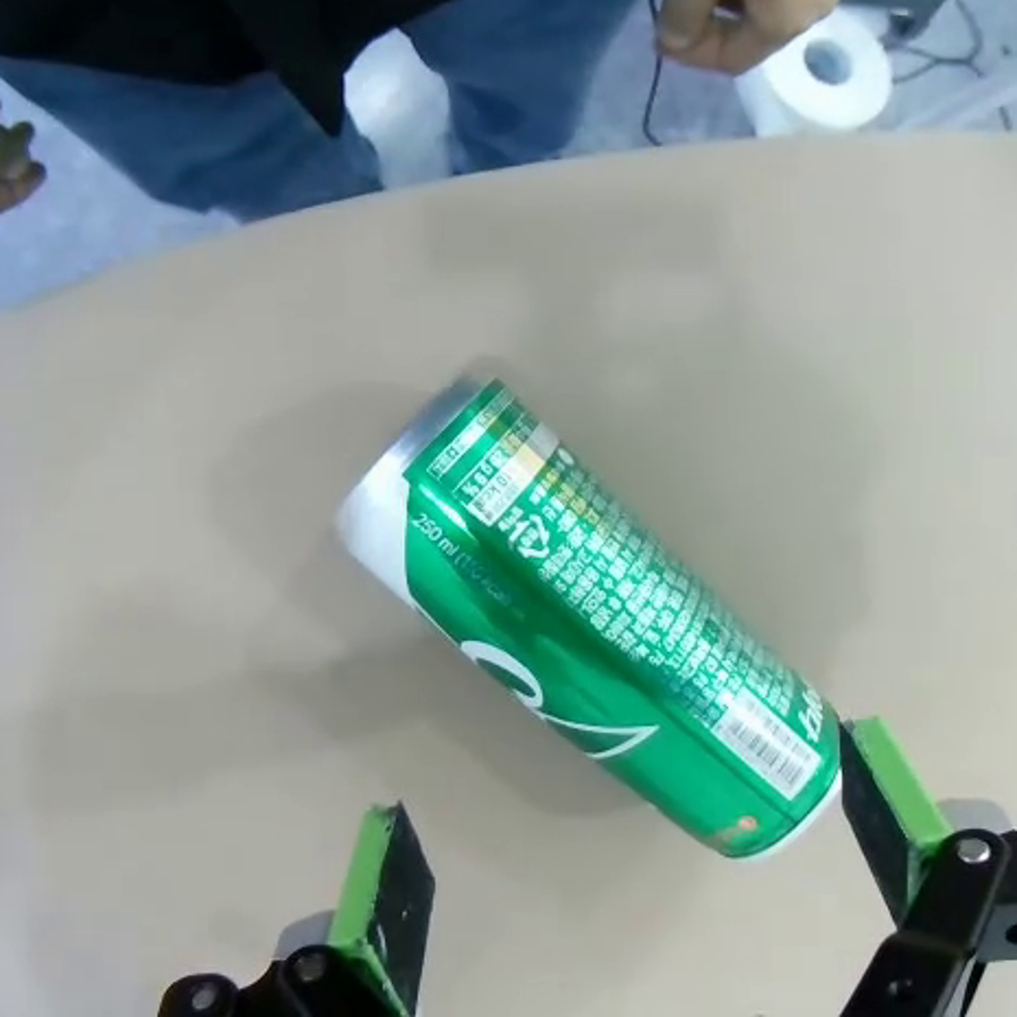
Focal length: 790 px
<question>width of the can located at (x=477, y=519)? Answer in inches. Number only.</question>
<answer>1.9</answer>
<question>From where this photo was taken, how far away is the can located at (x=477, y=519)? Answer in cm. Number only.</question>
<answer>15.9</answer>
